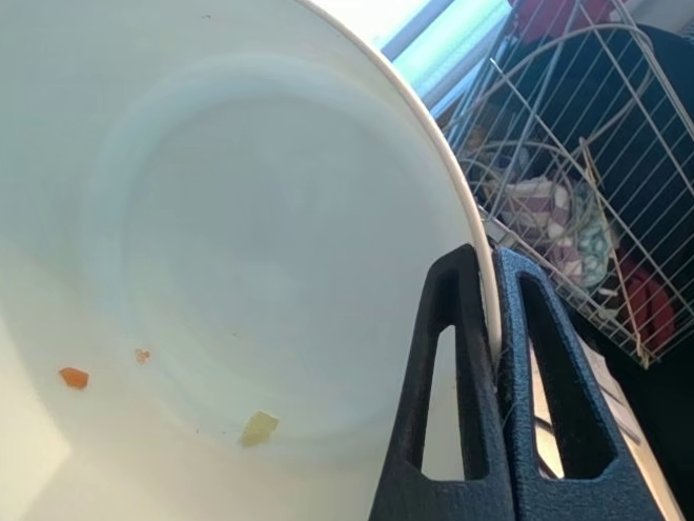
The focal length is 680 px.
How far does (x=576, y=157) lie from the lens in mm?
860

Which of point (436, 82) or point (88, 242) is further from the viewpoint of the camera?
point (436, 82)

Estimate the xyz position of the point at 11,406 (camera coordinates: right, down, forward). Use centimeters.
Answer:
(-7.5, 3.3, 16.2)

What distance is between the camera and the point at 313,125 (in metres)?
0.15

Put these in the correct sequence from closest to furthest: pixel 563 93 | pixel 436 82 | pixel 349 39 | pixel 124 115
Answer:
pixel 349 39
pixel 124 115
pixel 563 93
pixel 436 82

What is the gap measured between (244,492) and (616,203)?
0.81m

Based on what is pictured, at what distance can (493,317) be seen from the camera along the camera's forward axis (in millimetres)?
110

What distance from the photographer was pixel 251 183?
6.41 inches

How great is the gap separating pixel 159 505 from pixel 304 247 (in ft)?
0.23

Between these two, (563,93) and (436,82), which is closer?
(563,93)

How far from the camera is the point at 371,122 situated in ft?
0.47

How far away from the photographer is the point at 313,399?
17.4 centimetres

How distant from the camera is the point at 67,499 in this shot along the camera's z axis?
161 millimetres

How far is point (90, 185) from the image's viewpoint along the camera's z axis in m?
0.17

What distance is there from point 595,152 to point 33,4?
0.82 metres

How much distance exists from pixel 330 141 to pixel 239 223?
33 millimetres

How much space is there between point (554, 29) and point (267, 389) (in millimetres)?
773

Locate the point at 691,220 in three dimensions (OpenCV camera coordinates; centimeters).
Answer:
(45.1, -5.3, 84.7)

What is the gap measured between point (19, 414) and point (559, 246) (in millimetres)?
808

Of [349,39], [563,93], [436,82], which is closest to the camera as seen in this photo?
[349,39]

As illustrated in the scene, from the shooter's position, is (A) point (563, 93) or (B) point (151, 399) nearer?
(B) point (151, 399)

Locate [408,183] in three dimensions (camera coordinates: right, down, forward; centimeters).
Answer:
(1.3, -1.6, 14.6)

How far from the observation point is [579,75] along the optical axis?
2.702 ft
